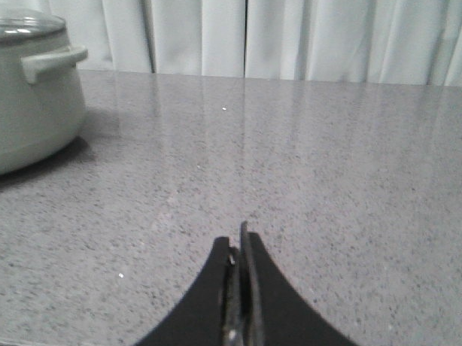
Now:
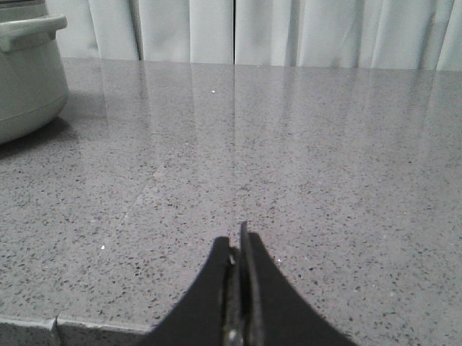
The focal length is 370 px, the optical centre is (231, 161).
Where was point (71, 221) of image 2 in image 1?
[91, 248]
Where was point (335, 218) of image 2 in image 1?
[339, 248]
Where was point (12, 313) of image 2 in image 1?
[40, 340]
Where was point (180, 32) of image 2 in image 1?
[192, 47]
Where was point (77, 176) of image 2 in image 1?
[95, 200]
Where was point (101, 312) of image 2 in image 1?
[121, 341]
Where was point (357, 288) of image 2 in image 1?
[358, 321]
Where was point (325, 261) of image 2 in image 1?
[328, 293]
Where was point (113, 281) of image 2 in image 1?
[131, 310]
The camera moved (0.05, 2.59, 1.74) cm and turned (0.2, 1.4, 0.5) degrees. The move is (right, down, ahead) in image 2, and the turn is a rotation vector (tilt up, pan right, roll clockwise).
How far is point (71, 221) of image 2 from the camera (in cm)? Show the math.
In image 1: (91, 248)
Lens distortion: small
Without the rotation = (91, 248) rotated by (-0.2, -1.4, -0.5) degrees = (81, 251)
Disparity in y = 251 - 221 = 30 px
Pixels from centre = 251 - 161 = 90 px
Depth = (focal length × move down - pixels from centre × move ahead) / disparity = (370 × 2.59 - 90 × 1.74) / 30 = (958.3 - 156.6) / 30 = 801.7 / 30 = 26.7 cm
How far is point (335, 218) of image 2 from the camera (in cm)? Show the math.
In image 1: (339, 248)
Lens distortion: small
Without the rotation = (339, 248) rotated by (-0.2, -1.4, -0.5) degrees = (330, 248)
Disparity in y = 248 - 218 = 30 px
Pixels from centre = 248 - 161 = 87 px
Depth = (focal length × move down - pixels from centre × move ahead) / disparity = (370 × 2.59 - 87 × 1.74) / 30 = (958.3 - 151.38) / 30 = 806.92 / 30 = 26.9 cm
